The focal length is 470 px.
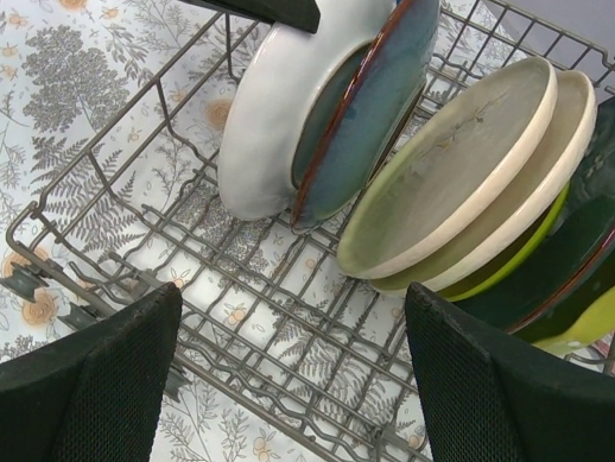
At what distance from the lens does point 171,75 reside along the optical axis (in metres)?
0.500

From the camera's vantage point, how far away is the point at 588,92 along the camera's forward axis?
282mm

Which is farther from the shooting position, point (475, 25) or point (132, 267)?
point (475, 25)

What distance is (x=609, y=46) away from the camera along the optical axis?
0.501m

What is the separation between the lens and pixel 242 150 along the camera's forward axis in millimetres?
292

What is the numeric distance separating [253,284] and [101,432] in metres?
0.327

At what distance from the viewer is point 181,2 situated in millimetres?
543

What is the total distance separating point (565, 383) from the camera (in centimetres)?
7.1

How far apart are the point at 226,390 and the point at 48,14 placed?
1.572 feet

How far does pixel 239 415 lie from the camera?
0.372m

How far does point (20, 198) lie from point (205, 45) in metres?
0.254

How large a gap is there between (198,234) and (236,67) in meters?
0.204

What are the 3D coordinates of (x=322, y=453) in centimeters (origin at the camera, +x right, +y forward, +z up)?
(0.9, 28.2, -13.5)

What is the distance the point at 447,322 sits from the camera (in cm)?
10.8

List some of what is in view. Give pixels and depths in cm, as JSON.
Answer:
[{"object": "plates", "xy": [450, 170], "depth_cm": 33.5}]

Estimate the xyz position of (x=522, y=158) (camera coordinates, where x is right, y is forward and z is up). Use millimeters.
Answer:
(120, 263, 40)

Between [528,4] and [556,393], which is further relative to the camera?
[528,4]

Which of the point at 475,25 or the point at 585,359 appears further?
the point at 475,25
